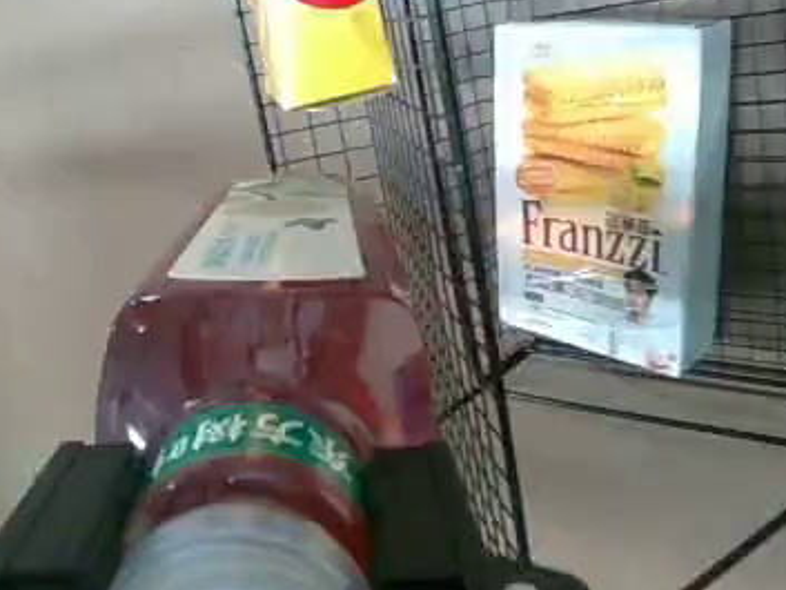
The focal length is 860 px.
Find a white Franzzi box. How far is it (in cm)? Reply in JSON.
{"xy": [611, 110], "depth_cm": 37.6}
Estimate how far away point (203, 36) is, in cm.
63.2
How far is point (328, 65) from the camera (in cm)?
26.0
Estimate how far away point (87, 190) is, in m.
0.819
